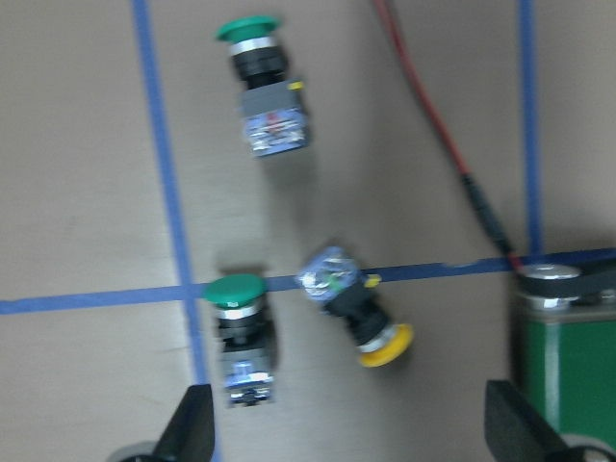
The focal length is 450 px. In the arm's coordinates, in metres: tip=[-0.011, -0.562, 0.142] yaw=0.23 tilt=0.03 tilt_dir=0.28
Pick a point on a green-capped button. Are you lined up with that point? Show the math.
Green-capped button: at (234, 291)
Going straight down, the gripper lands at: (326, 304)
Gap right in the picture ≈ -0.056 m
Gap up in the picture ≈ 0.011 m
Picture right, in the arm's axes = (cos(yaw), sin(yaw)) = (cos(0.23), sin(0.23)) = (0.974, 0.228)
Picture up, in the arm's axes = (-sin(yaw), cos(yaw)) = (-0.228, 0.974)
Move = gap right · picture right + gap up · picture up = -0.056 · (0.974, 0.228) + 0.011 · (-0.228, 0.974) = (-0.057, -0.002) m
Goal = tip + move = (-0.011, -0.562) + (-0.057, -0.002) = (-0.068, -0.564) m
Length of the move = √((-0.057)² + (-0.002)²) = 0.057 m
Lined up (within 0.02 m)? 0.057 ≥ 0.02, so no
